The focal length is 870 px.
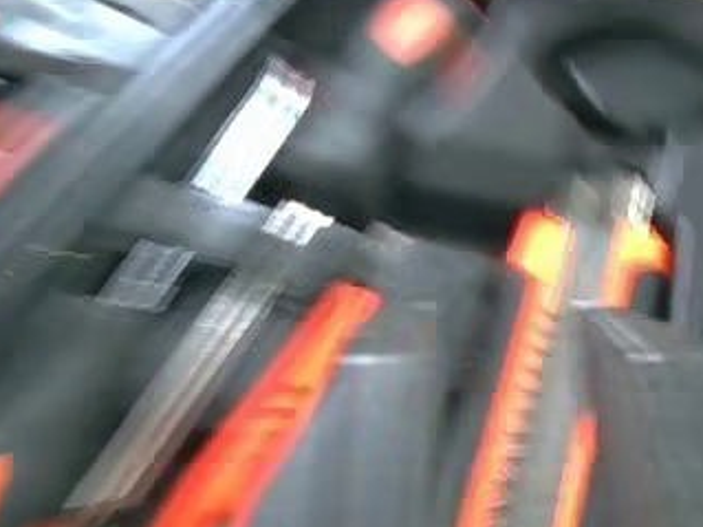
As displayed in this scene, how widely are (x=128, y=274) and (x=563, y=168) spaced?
0.09m

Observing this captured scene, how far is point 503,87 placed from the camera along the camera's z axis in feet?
0.67

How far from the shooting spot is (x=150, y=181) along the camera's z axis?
19.1 cm

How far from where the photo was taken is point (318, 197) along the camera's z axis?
0.19 metres

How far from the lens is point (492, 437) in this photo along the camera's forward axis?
121 millimetres

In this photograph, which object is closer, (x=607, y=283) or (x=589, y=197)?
(x=607, y=283)

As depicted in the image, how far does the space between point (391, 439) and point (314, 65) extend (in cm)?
16.4

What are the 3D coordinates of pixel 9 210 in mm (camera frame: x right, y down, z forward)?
(-68, -11, 181)

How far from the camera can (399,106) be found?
0.20m

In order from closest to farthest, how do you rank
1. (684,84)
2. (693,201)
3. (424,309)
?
1. (424,309)
2. (693,201)
3. (684,84)

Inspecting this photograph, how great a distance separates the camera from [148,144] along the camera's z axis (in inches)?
7.67

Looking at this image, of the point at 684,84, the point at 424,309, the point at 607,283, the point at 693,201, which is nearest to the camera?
the point at 424,309

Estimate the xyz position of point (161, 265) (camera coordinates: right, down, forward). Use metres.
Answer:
(-0.036, 0.000, 0.173)

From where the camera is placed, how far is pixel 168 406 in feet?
0.50

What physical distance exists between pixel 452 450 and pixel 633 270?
0.05 m

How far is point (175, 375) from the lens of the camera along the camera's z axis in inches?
6.17

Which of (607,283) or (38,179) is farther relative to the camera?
(38,179)

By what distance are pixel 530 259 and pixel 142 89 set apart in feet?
0.35

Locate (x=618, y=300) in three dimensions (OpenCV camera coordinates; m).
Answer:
(0.043, 0.006, 0.138)

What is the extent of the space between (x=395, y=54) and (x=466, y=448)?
12.2cm

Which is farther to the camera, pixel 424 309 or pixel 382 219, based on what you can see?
pixel 382 219

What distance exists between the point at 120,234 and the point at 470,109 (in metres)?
0.08

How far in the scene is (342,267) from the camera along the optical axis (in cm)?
16.9
